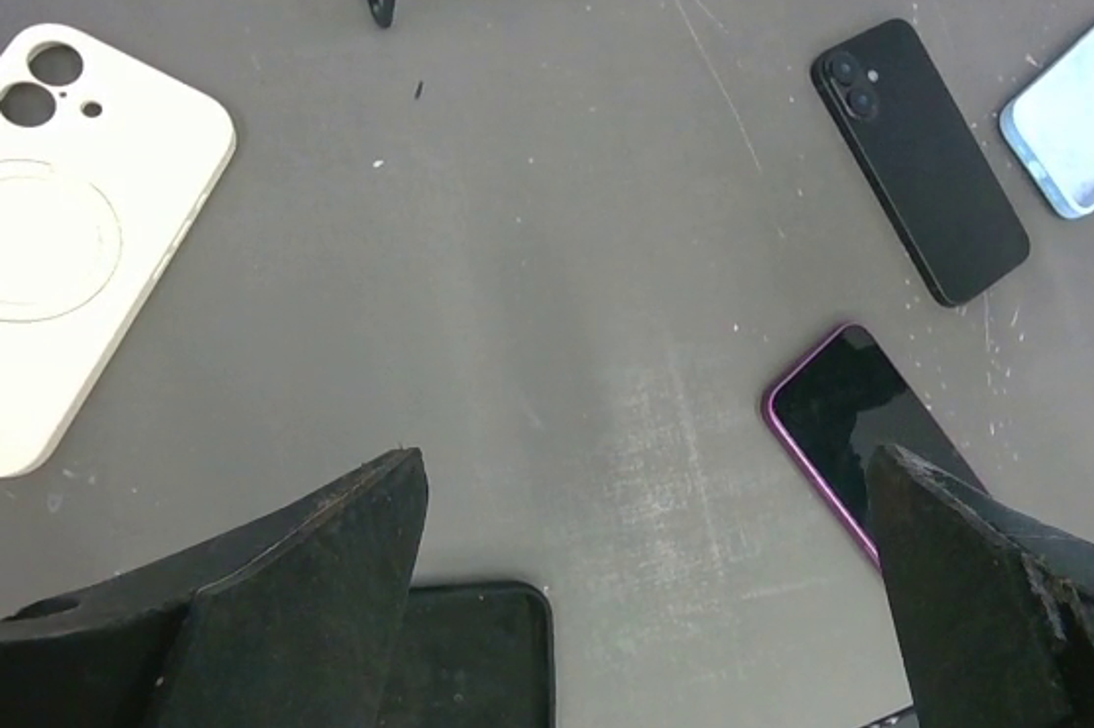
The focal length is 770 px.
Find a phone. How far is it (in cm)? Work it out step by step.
Pixel: (878, 83)
Edge pixels: (854, 40), (991, 283)
Span in pixels = √((991 − 854)² + (283 − 40)²) = 279 px
Physical span ≈ 14.4 cm
Depth = focal length × physical span ÷ span in pixels = 770 × 14.4 ÷ 279 = 39.7 cm
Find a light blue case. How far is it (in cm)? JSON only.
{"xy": [1081, 130], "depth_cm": 44.2}
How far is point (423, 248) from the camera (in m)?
0.311
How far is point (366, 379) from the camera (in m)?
0.297
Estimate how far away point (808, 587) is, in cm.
34.8
